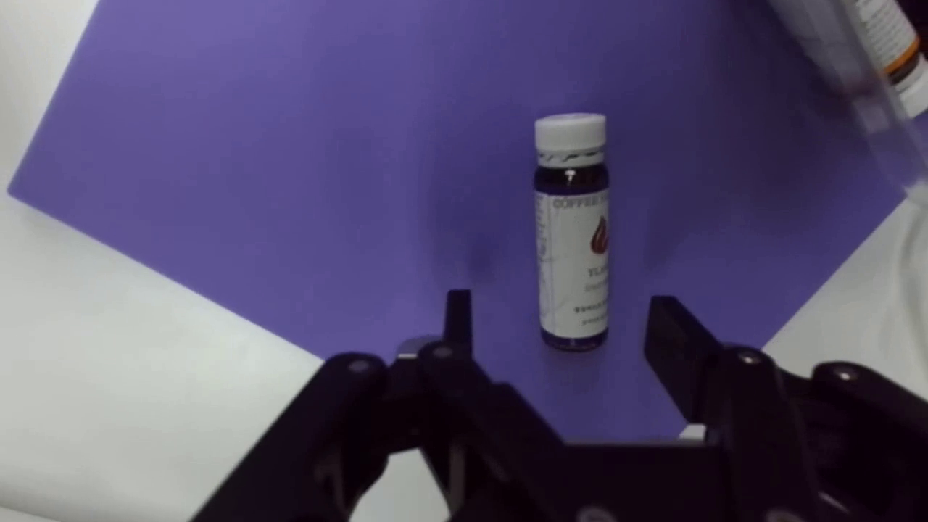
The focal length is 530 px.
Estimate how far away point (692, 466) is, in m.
0.091
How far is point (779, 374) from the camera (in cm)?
11.8
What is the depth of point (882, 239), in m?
0.211
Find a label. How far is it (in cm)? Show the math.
Position in the image: (569, 289)
Edges: (538, 265), (608, 263)
Size in pixels = √((608 - 538)² + (265 - 263)²) = 70 px
True size ≈ 2.3 cm
Distance from the camera = focal length × true size / size in pixels = 530 × 2.3 / 70 = 17.4 cm
